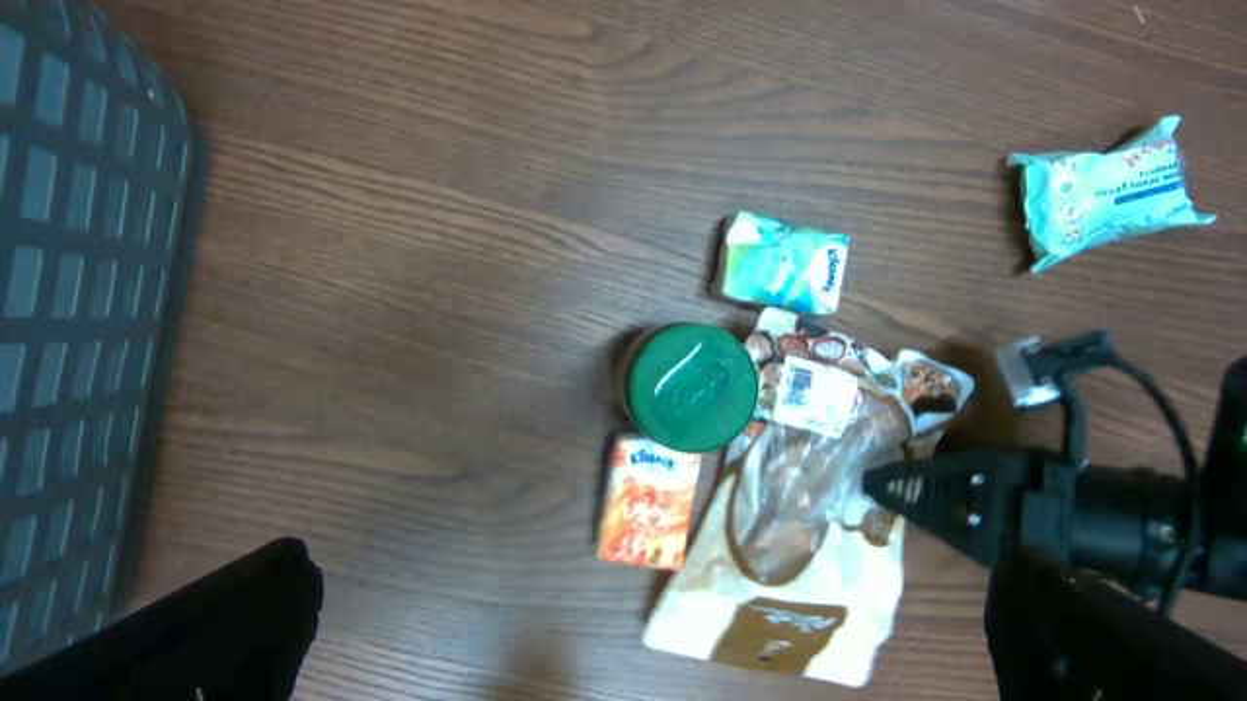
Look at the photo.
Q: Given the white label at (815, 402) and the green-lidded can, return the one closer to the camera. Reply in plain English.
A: In this photo, of the white label at (815, 402) and the green-lidded can, the one closer to the camera is the green-lidded can.
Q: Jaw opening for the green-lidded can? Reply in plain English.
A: The width across the green-lidded can works out to 6.7 cm.
